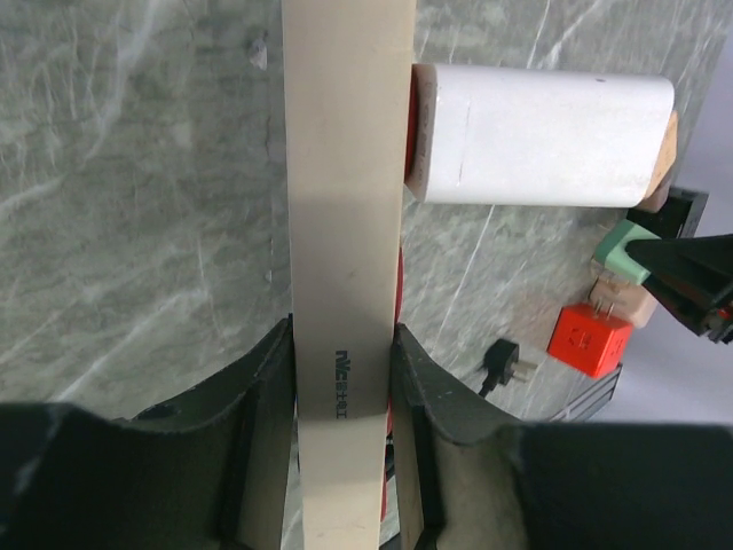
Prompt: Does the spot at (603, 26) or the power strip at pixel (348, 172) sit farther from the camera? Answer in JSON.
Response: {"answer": "spot at (603, 26)"}

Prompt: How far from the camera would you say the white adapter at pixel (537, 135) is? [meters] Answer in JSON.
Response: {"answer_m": 0.104}

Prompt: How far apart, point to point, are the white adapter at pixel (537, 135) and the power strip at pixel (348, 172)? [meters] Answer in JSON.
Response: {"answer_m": 0.045}

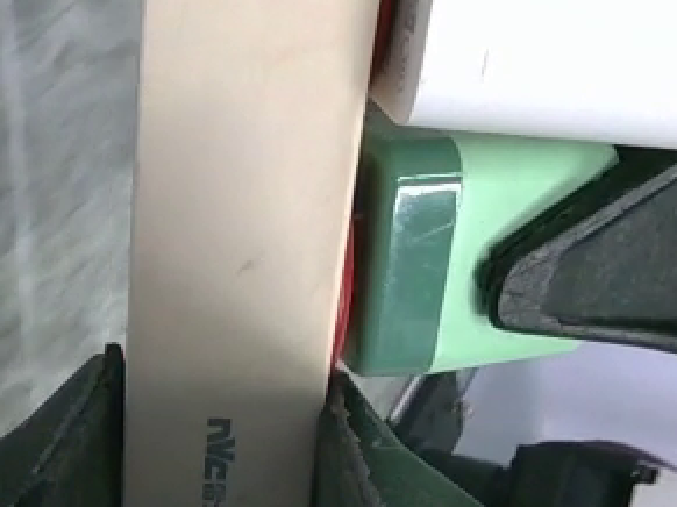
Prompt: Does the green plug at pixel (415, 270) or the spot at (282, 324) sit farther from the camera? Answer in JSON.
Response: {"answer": "green plug at pixel (415, 270)"}

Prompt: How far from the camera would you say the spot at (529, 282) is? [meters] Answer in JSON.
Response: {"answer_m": 0.152}

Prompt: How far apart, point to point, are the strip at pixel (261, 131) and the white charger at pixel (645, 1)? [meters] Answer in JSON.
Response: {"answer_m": 0.048}

